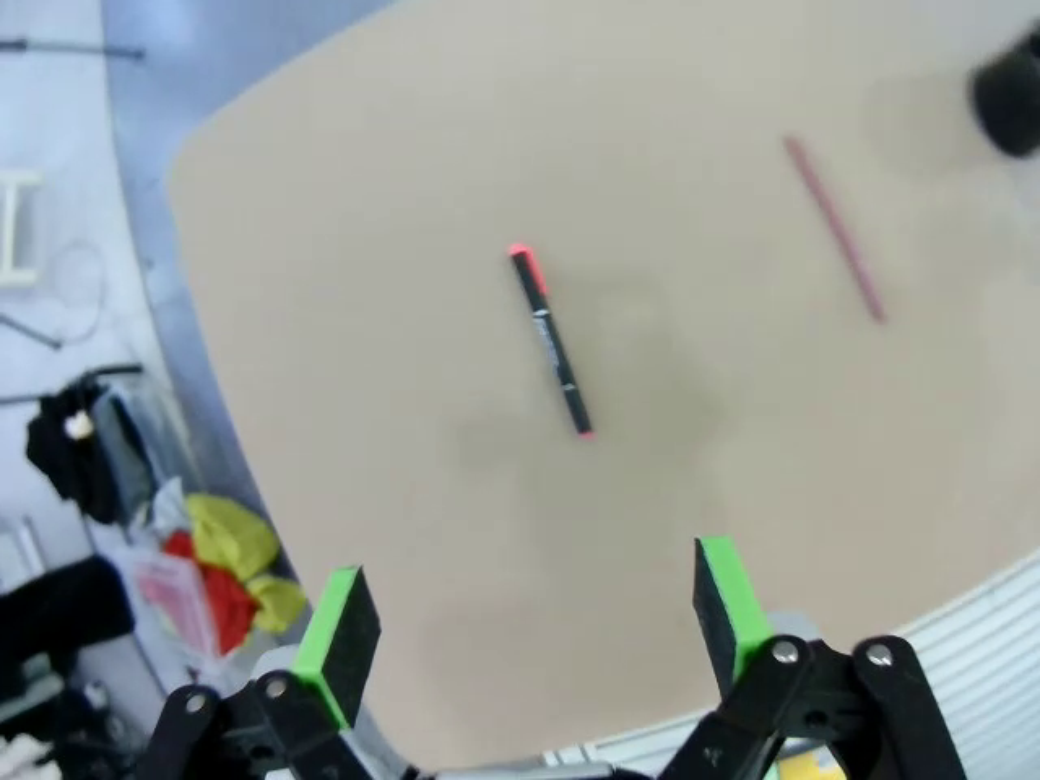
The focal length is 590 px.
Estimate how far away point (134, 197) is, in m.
1.515
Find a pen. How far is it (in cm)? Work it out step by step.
Position in the image: (522, 255)
Endpoints: (519, 244), (588, 437)
Size in pixels = √((588 - 519)² + (437 - 244)²) = 205 px
Physical size ≈ 13.7 cm
Depth = focal length × physical size / size in pixels = 590 × 13.7 / 205 = 39.4 cm
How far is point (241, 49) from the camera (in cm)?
140.7
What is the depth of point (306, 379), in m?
0.430
